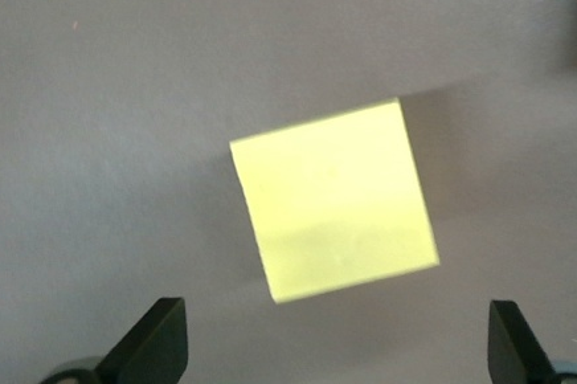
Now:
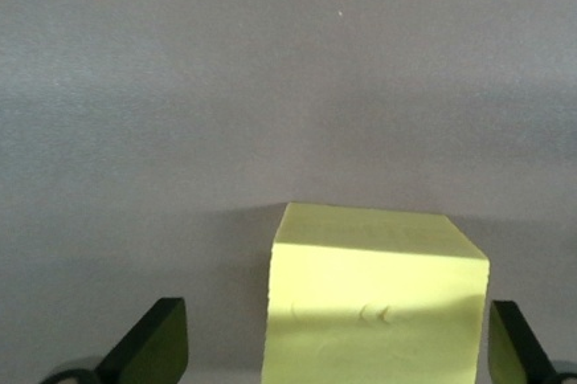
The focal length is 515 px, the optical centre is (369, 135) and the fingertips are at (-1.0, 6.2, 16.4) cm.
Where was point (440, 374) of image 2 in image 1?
[392, 201]
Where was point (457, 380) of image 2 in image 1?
[408, 203]
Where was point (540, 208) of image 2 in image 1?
[480, 64]
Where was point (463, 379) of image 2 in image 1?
[413, 201]
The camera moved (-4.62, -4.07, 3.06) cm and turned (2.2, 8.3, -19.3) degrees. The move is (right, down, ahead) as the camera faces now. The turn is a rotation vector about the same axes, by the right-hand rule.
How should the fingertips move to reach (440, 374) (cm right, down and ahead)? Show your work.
Match in image 1: (392, 201)
Lens distortion: small
Corrected for the turn = (392, 201) rotated by (-2.2, -8.3, 19.3) degrees = (292, 213)
Shift in y = 213 − 374 = -161 px
Pixels from centre = 213 − 135 = 78 px
Depth = (focal length × move down − pixels from centre × move ahead) ÷ shift = (515 × (-4.07) − 78 × 3.06) ÷ (-161) = (-2096.05 − 238.68) ÷ (-161) = -2334.73 ÷ (-161) = 14.5 cm
Right of the camera = (x − centre x) × depth ÷ focal length = (440 − 369) × 14.5 ÷ 515 = 2.0 cm
Down from the camera = (y − centre y) × depth ÷ focal length = (374 − 135) × 14.5 ÷ 515 = 6.7 cm
From the fingertips = (right, down, depth) − fingertips = (2.0, 6.7, 14.5) − (-1.0, 6.2, 16.4) = (3.0, 0.5, -1.9) cm
Between the fingers? maybe
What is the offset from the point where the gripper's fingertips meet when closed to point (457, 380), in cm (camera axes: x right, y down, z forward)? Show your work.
Match in image 1: (408, 203)
Lens distortion: small
Corrected for the turn = (408, 203) rotated by (-2.2, -8.3, 19.3) degrees = (306, 220)
Shift in y = 220 − 380 = -160 px
Pixels from centre = 220 − 135 = 85 px
Depth = (focal length × move down − pixels from centre × move ahead) ÷ shift = (515 × (-4.07) − 85 × 3.06) ÷ (-160) = (-2096.05 − 260.1) ÷ (-160) = -2356.15 ÷ (-160) = 14.7 cm
Right of the camera = (x − centre x) × depth ÷ focal length = (457 − 369) × 14.7 ÷ 515 = 2.5 cm
Down from the camera = (y − centre y) × depth ÷ focal length = (380 − 135) × 14.7 ÷ 515 = 7.0 cm
From the fingertips = (right, down, depth) − fingertips = (2.5, 7.0, 14.7) − (-1.0, 6.2, 16.4) = (3.5, 0.8, -1.7) cm
Between the fingers? maybe
